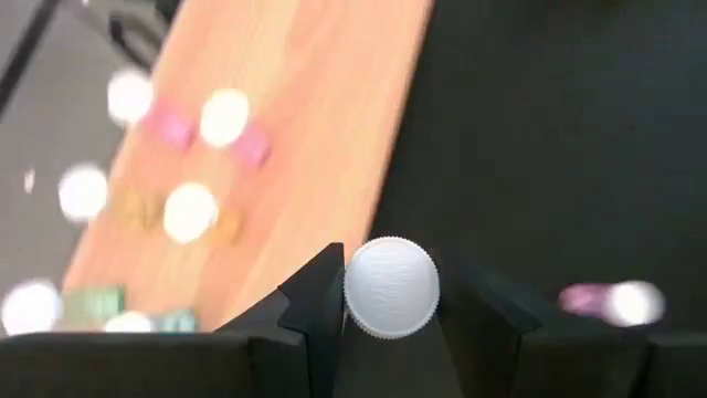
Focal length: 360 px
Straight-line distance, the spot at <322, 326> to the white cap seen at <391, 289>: 3.0 cm.
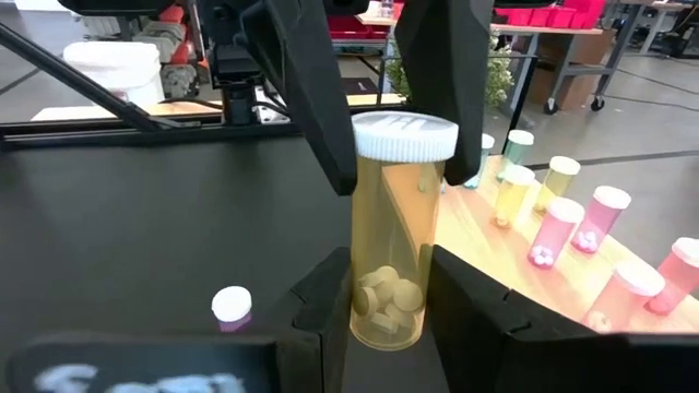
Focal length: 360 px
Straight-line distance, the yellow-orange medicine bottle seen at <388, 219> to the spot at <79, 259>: 39.2 cm.
